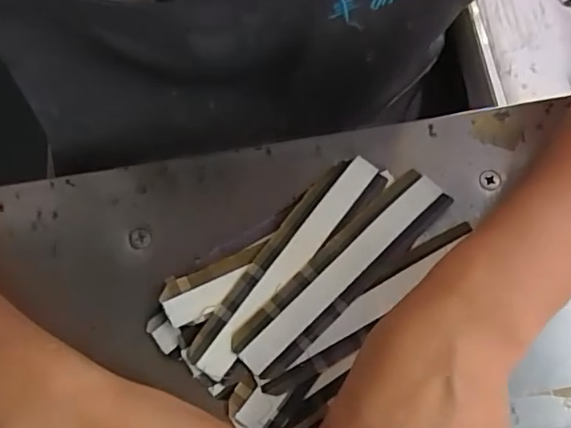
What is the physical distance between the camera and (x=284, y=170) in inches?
12.42

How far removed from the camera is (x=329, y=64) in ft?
1.096

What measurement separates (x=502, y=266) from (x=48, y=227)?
24.3 cm

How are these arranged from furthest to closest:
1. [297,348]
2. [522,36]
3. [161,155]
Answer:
[522,36], [161,155], [297,348]

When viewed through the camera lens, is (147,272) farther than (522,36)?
No

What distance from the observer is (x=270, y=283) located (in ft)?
0.939

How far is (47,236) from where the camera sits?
0.317 m

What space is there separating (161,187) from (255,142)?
9.6 centimetres

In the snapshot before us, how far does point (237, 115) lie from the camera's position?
1.217ft

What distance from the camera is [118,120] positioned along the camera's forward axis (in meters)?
0.350

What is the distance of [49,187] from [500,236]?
24.6 cm

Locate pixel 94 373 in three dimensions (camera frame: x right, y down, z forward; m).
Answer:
(-0.084, 0.072, 0.245)

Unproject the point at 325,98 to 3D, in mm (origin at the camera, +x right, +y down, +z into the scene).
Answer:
(27, -73, 362)

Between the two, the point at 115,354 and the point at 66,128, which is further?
the point at 66,128

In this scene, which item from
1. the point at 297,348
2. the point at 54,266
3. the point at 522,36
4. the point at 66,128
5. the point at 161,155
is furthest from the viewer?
the point at 522,36

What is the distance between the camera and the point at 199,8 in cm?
23.6

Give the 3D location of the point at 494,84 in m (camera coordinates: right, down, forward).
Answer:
(0.178, -0.108, 0.458)

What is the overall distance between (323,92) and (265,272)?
0.435ft

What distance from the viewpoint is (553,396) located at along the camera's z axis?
0.266 m

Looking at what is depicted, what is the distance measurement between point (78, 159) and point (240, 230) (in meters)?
0.130

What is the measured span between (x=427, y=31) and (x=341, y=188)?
0.342 ft

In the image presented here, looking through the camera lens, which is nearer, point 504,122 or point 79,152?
point 504,122

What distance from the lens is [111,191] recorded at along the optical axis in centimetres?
32.1
